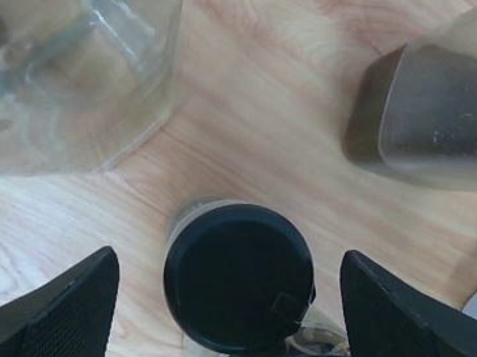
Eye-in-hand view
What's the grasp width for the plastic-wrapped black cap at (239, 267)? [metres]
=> I'd say 0.041 m.
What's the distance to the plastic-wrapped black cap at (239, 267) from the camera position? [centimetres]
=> 13.8 cm, roughly.
